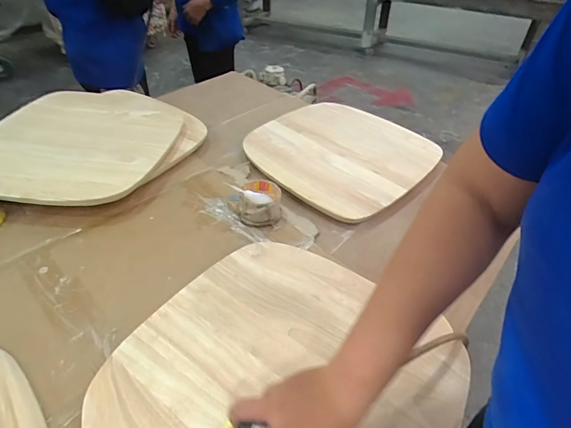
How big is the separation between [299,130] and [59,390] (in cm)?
74.7

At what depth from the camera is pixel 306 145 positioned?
0.932 m

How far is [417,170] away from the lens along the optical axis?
35.02 inches

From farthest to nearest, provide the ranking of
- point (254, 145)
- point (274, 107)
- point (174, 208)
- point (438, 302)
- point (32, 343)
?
point (274, 107) > point (254, 145) > point (174, 208) > point (32, 343) > point (438, 302)

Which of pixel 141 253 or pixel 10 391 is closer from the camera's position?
pixel 10 391

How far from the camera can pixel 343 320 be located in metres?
0.564

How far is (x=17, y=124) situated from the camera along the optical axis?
863 mm

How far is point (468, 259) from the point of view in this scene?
1.119ft

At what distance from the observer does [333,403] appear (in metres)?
0.349

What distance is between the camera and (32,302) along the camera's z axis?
1.911ft

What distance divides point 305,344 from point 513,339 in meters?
0.299

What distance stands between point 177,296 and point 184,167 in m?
0.368

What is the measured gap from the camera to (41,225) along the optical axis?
0.712 meters

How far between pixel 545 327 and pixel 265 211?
1.726 ft

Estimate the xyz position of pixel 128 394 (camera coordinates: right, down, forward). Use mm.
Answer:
(-196, 225, 459)

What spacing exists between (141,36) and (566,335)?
1.426 metres

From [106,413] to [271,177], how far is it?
0.542m

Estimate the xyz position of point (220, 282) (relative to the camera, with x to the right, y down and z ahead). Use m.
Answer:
(-0.105, 0.111, 0.597)

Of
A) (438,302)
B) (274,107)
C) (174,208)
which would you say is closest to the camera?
(438,302)

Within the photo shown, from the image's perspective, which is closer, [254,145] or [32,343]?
[32,343]

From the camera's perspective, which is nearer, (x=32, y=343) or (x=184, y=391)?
(x=184, y=391)

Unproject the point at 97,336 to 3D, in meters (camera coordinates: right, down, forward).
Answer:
(-0.279, 0.182, 0.547)

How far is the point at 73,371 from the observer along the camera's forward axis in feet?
1.662
